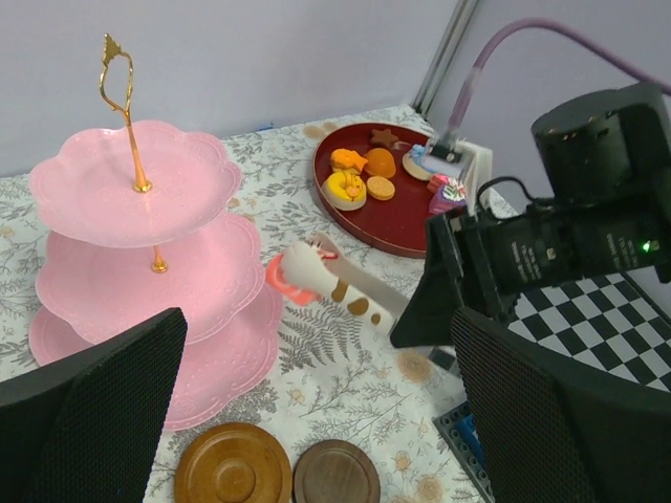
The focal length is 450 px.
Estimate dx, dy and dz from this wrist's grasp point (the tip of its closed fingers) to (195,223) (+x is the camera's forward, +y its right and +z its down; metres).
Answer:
(0.185, -0.099, -0.041)

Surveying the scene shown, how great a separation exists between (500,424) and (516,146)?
0.834m

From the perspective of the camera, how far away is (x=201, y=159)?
0.388m

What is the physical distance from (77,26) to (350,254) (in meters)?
0.432

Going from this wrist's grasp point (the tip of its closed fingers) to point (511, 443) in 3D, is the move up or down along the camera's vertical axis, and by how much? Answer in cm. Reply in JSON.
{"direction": "down", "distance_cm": 2.4}

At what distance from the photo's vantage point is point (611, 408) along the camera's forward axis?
6.8 cm

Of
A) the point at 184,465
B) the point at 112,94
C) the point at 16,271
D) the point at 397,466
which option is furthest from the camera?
the point at 112,94

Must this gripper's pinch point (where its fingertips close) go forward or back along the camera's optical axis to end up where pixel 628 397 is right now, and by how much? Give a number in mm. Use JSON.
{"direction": "back", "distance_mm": 76}

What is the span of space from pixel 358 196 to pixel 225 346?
30.5 cm

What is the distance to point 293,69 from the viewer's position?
28.52 inches

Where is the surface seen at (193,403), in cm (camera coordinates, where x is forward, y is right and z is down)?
(45.0, -14.4, 15.4)

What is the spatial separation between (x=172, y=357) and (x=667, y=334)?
0.771 m

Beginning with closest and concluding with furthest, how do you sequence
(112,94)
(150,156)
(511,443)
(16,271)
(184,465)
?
1. (511,443)
2. (150,156)
3. (184,465)
4. (16,271)
5. (112,94)

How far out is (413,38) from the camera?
82.4cm

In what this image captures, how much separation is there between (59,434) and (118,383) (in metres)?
0.022

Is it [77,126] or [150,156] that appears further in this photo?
[77,126]

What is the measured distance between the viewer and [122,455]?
99 millimetres

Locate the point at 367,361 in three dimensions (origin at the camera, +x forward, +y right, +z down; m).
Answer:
(0.544, 0.038, 0.133)

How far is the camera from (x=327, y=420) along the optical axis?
0.486 m

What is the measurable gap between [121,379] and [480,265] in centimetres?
27.5

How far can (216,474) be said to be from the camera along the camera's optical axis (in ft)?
1.375

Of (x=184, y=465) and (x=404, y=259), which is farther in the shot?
(x=404, y=259)

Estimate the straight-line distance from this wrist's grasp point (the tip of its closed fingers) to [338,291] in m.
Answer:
0.258

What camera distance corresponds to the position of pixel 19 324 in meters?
0.468

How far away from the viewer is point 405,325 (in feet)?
1.233

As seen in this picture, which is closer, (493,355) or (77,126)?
(493,355)

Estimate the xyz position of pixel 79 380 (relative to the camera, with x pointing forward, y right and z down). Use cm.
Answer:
(8.3, -4.8, 2.4)
